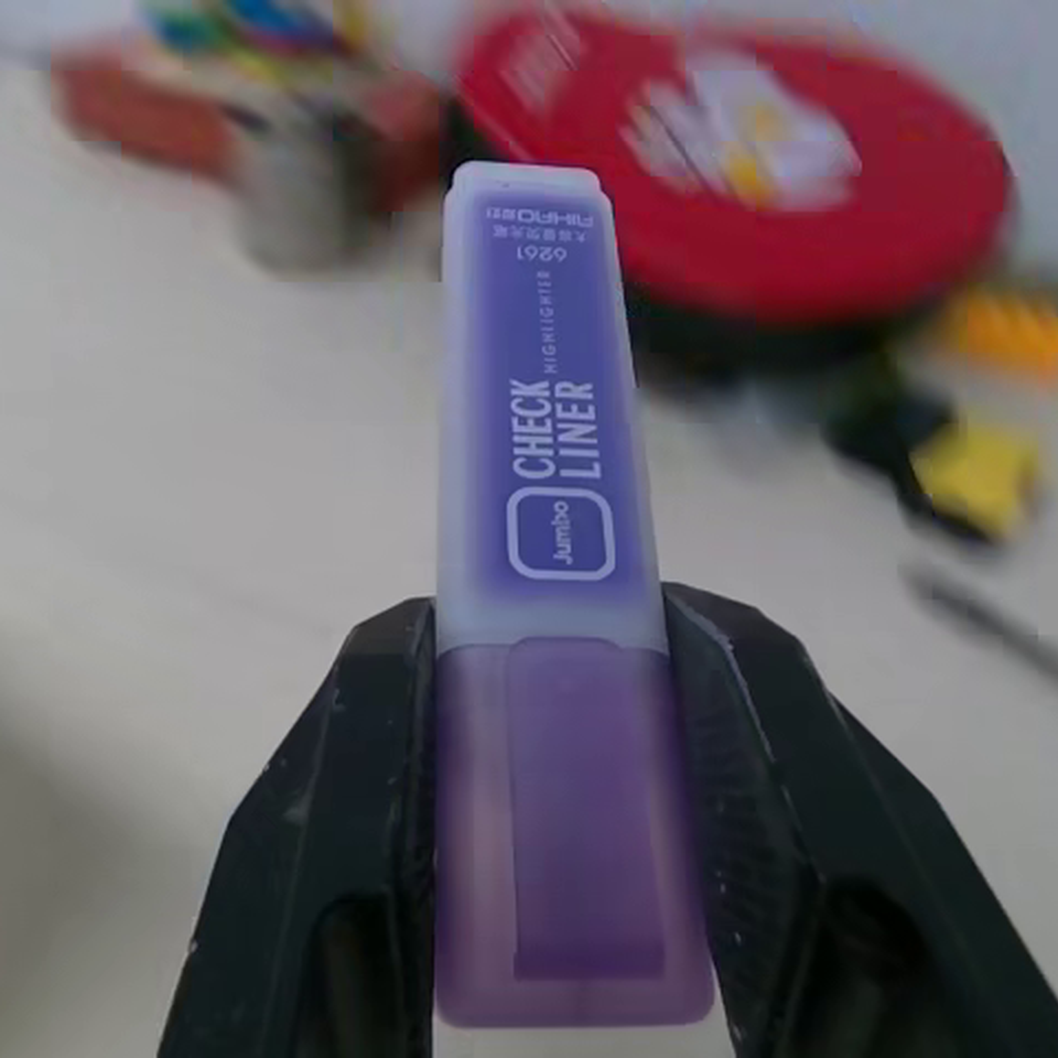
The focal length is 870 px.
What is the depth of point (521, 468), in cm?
9.9
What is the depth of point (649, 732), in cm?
8.3
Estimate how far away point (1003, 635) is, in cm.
31.1
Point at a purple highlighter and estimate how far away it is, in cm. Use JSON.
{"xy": [569, 920], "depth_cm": 7.4}
